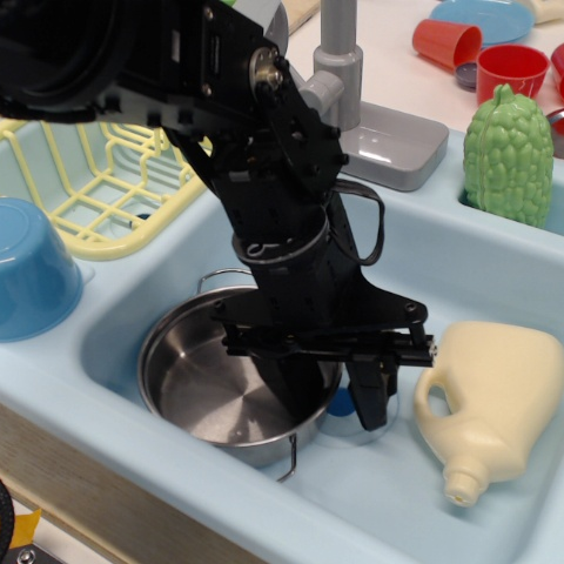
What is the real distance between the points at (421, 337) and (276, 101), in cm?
11.9
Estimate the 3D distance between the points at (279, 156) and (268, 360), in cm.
10.4
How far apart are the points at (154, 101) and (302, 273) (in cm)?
10.4
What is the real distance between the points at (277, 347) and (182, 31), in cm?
15.8
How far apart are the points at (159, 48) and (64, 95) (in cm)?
3.6
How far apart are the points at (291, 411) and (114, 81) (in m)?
0.21
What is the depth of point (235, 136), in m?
0.28
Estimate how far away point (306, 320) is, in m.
0.30
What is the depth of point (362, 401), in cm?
32.1
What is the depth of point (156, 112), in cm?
21.3
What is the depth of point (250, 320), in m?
0.32
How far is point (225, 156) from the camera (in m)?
0.27
